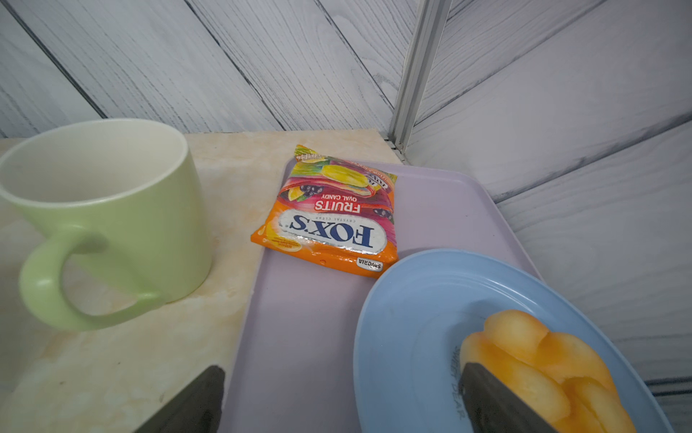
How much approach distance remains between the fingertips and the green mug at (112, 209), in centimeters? For the fingertips to be even with the green mug at (112, 209), the arm must advance 4.1 cm.
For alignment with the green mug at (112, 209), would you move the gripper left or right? Compared with the jaws, the green mug at (112, 209) is off to the left.
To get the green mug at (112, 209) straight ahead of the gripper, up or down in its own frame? For pointing at the green mug at (112, 209), the required vertical shift in the tool frame is up.
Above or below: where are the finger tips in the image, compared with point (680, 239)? The finger tips appear below point (680, 239) in the image.
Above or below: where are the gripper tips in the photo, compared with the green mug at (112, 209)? In the photo, the gripper tips are below the green mug at (112, 209).
